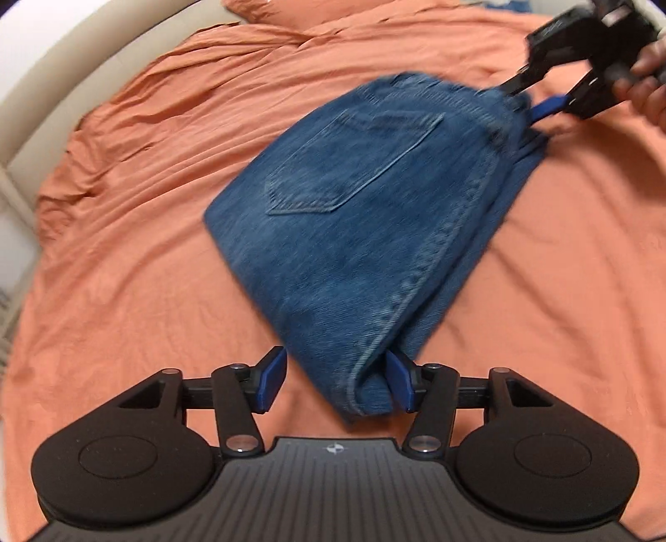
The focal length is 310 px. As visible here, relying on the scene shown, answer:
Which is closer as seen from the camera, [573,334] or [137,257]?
[573,334]

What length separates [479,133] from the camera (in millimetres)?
188

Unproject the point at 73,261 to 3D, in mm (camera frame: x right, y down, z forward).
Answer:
(-465, -36, 396)

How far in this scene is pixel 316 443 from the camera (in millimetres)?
62

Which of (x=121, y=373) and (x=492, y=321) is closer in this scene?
(x=492, y=321)

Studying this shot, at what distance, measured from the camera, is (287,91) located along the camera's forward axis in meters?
0.50

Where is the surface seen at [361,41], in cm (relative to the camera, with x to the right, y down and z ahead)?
(6.6, -60.5, 59.7)

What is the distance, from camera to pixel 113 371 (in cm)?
23.3

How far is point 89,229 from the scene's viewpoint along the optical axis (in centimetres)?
44.2

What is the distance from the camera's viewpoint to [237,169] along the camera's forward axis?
37.8cm

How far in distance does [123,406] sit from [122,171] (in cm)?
74.4

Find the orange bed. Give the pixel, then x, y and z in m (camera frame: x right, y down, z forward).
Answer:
(137, 234), at (-0.282, -0.068, 0.368)

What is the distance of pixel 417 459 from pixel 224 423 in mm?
47

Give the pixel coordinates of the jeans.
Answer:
(366, 217)

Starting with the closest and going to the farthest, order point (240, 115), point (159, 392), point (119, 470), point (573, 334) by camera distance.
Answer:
point (119, 470) → point (159, 392) → point (573, 334) → point (240, 115)

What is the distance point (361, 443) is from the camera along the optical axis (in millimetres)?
62

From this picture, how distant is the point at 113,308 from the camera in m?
0.29

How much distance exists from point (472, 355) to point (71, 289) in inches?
21.11

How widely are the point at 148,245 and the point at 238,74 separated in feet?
2.10
